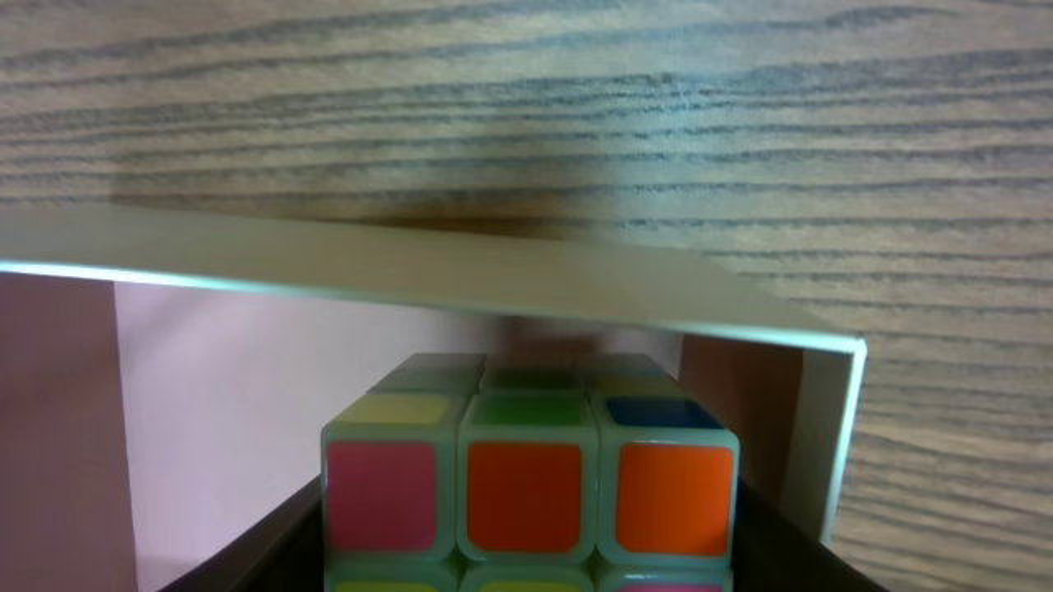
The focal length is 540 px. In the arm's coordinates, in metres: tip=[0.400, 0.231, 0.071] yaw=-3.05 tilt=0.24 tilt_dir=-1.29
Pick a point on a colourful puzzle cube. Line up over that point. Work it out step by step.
Colourful puzzle cube: pixel (528, 457)
Where the gripper would land: (520, 489)
Gap right in the picture ≈ 0.003 m
Gap up in the picture ≈ 0.019 m
Picture right, in the arm's axes = (cos(yaw), sin(yaw)) = (cos(-3.05), sin(-3.05)) = (-0.996, -0.091)
Picture up, in the arm's axes = (-sin(yaw), cos(yaw)) = (0.091, -0.996)
Move = gap right × picture right + gap up × picture up = 0.003 × (-0.996, -0.091) + 0.019 × (0.091, -0.996) = (-0.001, -0.019) m
New position = tip + move = (0.400, 0.231) + (-0.001, -0.019) = (0.399, 0.212) m
Distance to move = √((-0.001)² + (-0.019)²) = 0.019 m
Lined up already (within 0.02 m)? 0.019 < 0.02, so yes
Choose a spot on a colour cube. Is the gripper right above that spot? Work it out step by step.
Colour cube: pixel (667, 446)
Where the gripper would land: (520, 489)
Gap right in the picture ≈ 0.020 m
Gap up in the picture ≈ 0.020 m
Picture right, in the arm's axes = (cos(yaw), sin(yaw)) = (cos(-3.05), sin(-3.05)) = (-0.996, -0.091)
Picture up, in the arm's axes = (-sin(yaw), cos(yaw)) = (0.091, -0.996)
Move = gap right × picture right + gap up × picture up = 0.020 × (-0.996, -0.091) + 0.020 × (0.091, -0.996) = (-0.018, -0.022) m
New position = tip + move = (0.400, 0.231) + (-0.018, -0.022) = (0.382, 0.209) m
Distance to move = √((-0.018)² + (-0.022)²) = 0.028 m
Lined up (within 0.02 m)? 0.028 ≥ 0.02, so no
